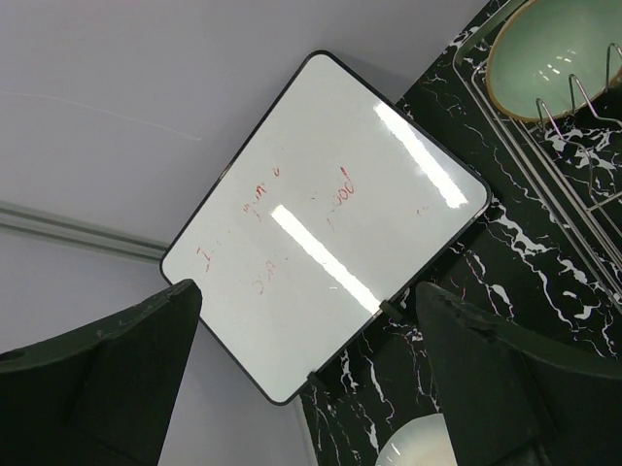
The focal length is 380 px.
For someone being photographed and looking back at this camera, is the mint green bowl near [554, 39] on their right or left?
left
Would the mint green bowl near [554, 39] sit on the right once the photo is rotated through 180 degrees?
no
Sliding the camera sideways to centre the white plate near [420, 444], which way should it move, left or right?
right
